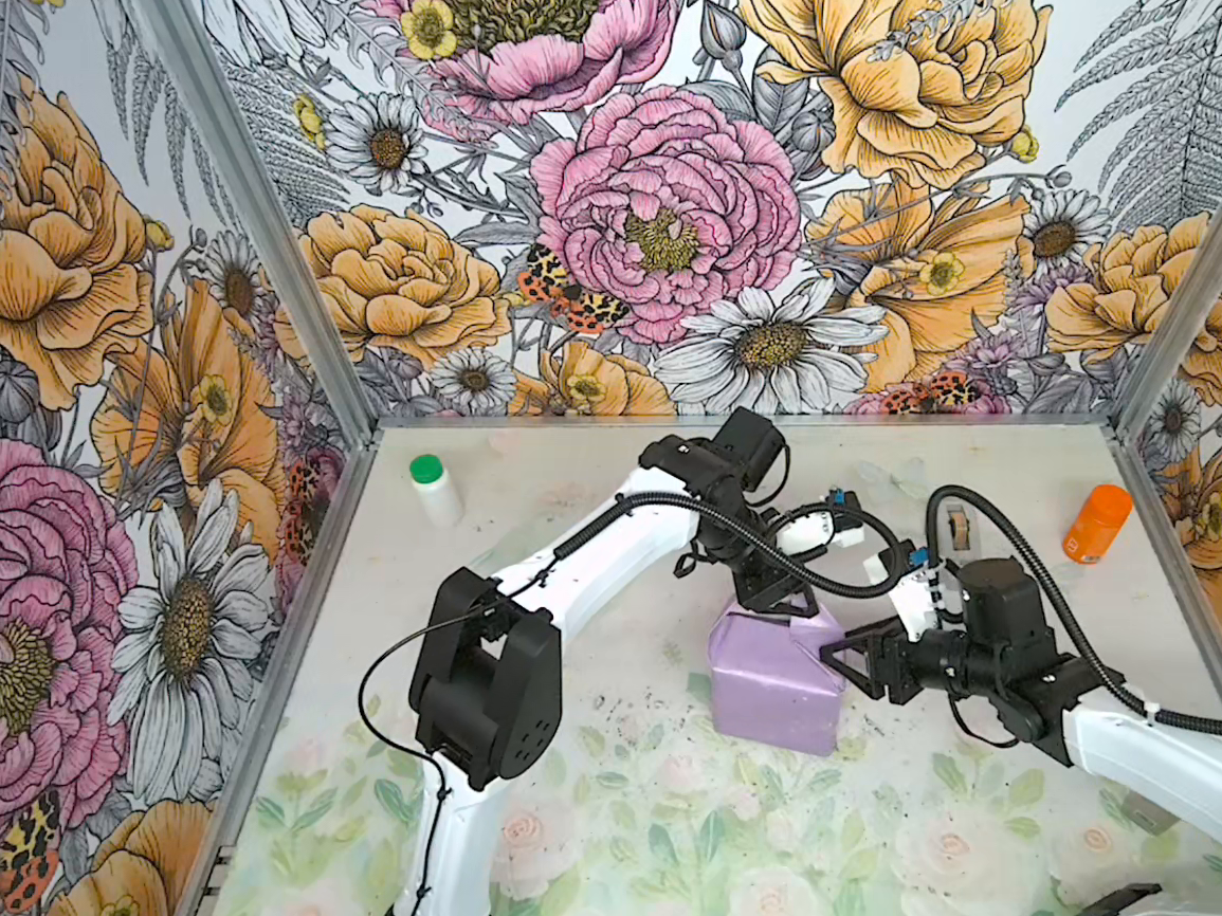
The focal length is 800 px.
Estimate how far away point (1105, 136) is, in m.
0.957
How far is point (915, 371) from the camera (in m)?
1.223
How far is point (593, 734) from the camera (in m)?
0.922
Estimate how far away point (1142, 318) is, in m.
1.156
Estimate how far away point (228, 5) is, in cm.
84.2
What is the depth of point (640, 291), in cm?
111.4
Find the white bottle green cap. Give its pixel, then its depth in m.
(433, 484), 1.057 m
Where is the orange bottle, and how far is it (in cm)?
(1100, 517), 102.0 cm
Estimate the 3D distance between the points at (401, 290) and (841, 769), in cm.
84.8
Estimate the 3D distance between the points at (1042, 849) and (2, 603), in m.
0.974
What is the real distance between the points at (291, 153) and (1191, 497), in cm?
125.7
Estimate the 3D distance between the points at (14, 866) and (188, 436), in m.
0.429
